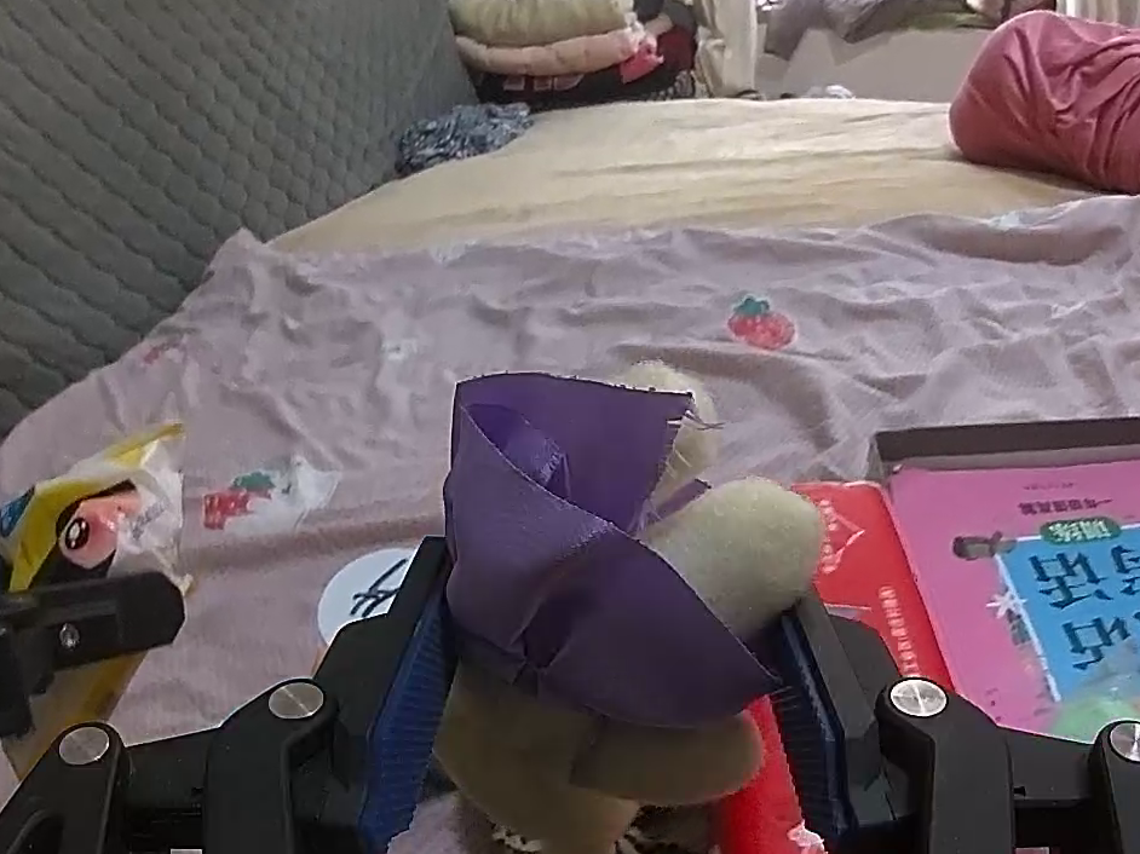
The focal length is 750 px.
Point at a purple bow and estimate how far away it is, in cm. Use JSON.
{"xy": [556, 594], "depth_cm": 9.0}
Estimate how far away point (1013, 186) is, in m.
0.984
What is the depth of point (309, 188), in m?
1.151
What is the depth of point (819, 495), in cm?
27.2
